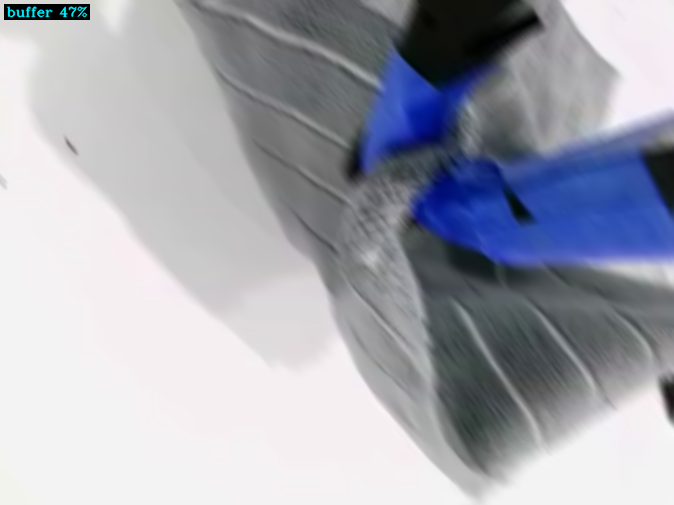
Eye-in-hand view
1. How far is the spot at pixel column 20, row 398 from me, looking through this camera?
approximately 8.1 inches
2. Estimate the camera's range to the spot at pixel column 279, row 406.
approximately 10.6 inches
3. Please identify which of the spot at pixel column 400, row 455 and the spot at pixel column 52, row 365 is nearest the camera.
the spot at pixel column 52, row 365
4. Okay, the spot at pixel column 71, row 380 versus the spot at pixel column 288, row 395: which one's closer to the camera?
the spot at pixel column 71, row 380
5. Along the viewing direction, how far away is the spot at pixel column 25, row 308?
approximately 8.0 inches
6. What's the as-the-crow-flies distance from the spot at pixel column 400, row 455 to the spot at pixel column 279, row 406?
approximately 3.2 inches
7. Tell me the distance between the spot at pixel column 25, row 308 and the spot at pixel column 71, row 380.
approximately 1.1 inches
